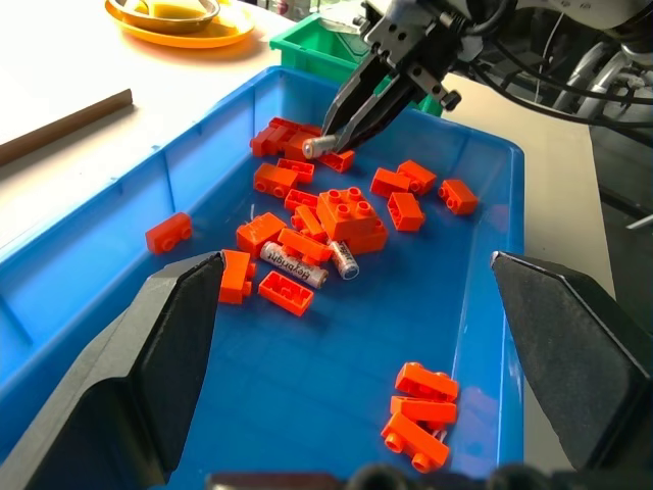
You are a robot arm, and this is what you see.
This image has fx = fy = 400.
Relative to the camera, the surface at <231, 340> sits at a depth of 0.21m.
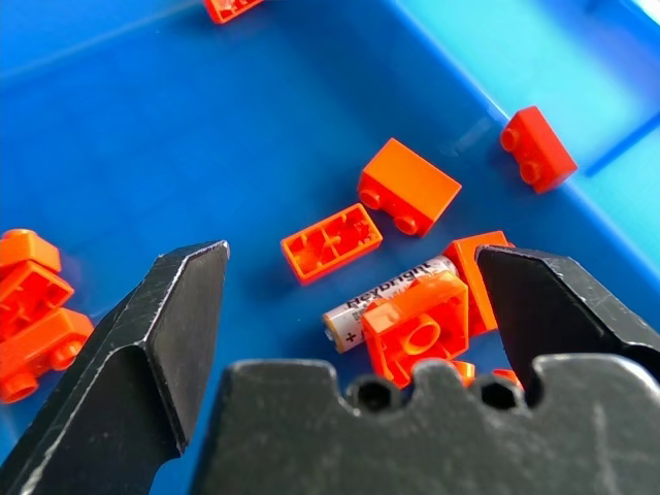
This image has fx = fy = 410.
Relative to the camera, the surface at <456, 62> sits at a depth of 0.19m.
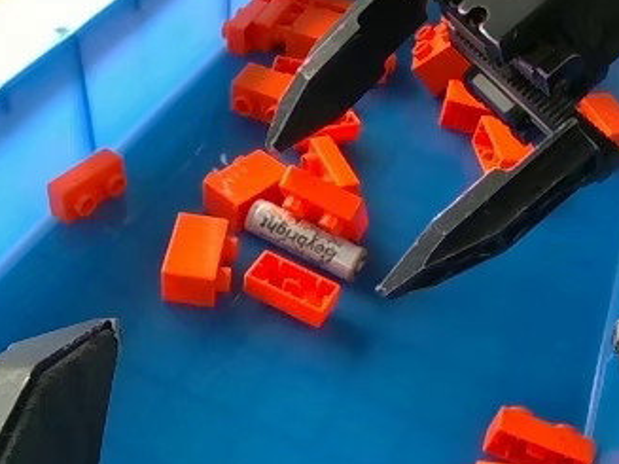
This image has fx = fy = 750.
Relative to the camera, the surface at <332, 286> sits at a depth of 0.24m.
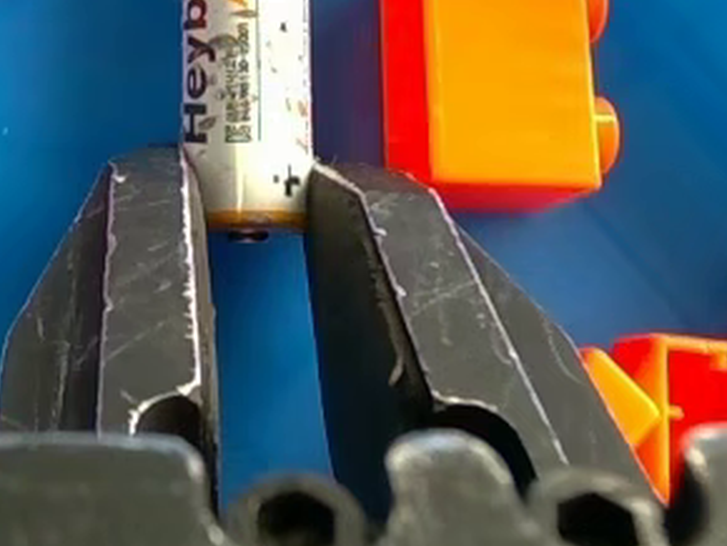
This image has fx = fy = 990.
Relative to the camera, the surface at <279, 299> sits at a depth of 0.12m.
